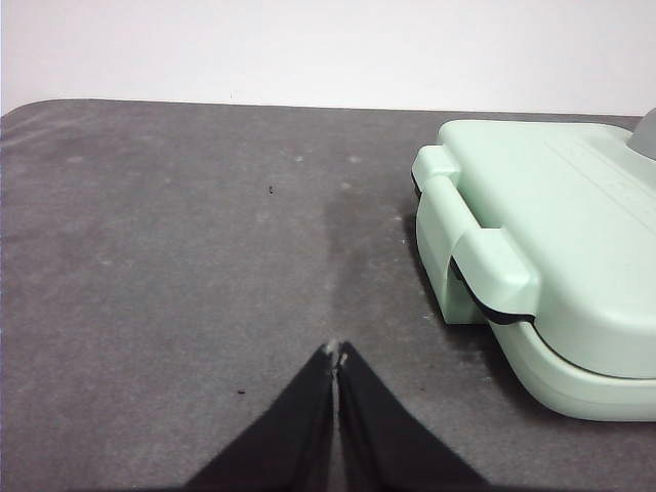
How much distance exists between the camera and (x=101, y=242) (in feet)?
1.213

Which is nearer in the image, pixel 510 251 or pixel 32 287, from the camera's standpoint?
pixel 510 251

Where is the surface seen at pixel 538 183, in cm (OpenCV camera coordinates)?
(12.6, -3.9, 29.1)

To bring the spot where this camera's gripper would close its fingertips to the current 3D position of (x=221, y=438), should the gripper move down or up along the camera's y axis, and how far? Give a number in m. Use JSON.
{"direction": "down", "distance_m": 0.066}

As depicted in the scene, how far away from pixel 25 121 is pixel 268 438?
668 millimetres

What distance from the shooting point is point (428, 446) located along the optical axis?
0.074 meters

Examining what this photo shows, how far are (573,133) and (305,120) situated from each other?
366 mm

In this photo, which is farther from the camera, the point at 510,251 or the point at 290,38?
the point at 290,38

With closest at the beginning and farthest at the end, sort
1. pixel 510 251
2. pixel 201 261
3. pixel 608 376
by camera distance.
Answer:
pixel 608 376 < pixel 510 251 < pixel 201 261

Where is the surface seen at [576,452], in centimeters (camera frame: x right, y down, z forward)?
(12.0, 10.3, 23.4)

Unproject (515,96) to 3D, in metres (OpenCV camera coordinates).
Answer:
(0.273, -0.229, 0.714)

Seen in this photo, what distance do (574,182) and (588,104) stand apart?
52.9 cm

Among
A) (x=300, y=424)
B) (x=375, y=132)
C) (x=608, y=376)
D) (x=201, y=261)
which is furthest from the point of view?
(x=375, y=132)

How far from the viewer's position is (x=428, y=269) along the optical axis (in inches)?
12.91

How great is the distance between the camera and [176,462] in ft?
0.724

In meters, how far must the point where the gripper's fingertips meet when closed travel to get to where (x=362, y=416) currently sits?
0.040

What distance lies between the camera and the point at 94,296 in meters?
0.316

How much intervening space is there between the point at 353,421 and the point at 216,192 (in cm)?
39.0

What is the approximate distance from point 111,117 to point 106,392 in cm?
47.4

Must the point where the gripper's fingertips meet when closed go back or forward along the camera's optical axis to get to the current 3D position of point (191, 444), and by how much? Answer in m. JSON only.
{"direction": "forward", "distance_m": 0.105}

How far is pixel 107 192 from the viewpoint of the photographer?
44.0 cm

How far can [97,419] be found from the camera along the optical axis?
9.35 inches

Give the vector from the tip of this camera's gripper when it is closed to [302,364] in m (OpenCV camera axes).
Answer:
(-0.020, 0.040, 0.151)

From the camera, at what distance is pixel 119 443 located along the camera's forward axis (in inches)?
8.95

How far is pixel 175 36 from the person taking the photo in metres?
0.635

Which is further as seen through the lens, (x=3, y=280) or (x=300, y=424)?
(x=3, y=280)

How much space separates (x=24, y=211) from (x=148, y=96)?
1.078 feet
